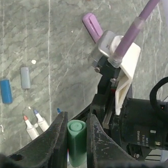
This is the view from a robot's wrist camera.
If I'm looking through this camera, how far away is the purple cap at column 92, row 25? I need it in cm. 40.1 centimeters
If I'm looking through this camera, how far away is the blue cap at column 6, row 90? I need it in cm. 28.8 centimeters
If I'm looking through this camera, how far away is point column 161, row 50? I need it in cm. 62.6 centimeters
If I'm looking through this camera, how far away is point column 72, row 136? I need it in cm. 10.7 centimeters
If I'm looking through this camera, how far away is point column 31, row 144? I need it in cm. 8.8 centimeters
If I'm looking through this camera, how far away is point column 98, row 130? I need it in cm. 10.5 centimeters
